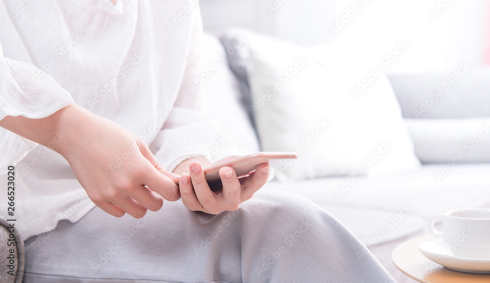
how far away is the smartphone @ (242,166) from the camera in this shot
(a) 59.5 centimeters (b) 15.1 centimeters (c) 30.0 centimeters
a
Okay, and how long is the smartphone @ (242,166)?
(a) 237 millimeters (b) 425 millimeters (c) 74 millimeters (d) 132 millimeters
d
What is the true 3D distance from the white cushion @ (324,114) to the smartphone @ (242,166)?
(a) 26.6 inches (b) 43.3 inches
a
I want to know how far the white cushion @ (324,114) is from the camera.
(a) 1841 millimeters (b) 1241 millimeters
b
